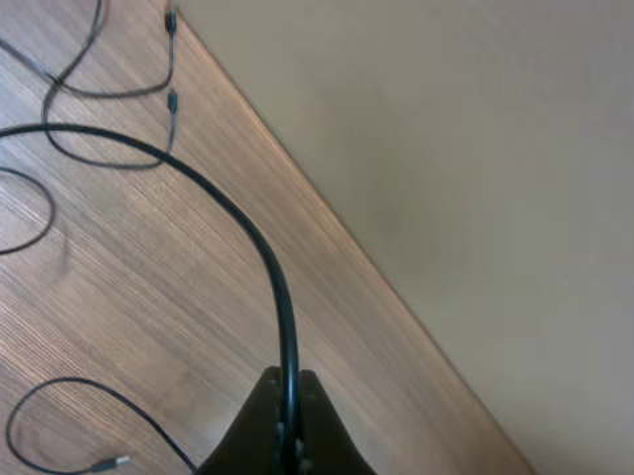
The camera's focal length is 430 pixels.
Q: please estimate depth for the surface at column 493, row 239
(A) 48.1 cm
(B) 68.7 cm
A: (A)
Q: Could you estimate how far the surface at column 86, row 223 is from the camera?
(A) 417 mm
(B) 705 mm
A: (A)
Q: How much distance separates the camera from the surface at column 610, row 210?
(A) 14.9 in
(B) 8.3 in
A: (A)
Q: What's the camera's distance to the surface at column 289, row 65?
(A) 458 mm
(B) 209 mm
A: (A)
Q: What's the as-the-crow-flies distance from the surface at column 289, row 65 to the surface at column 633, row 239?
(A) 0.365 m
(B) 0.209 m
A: (A)
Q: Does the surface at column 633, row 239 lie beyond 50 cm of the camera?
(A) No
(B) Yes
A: (A)
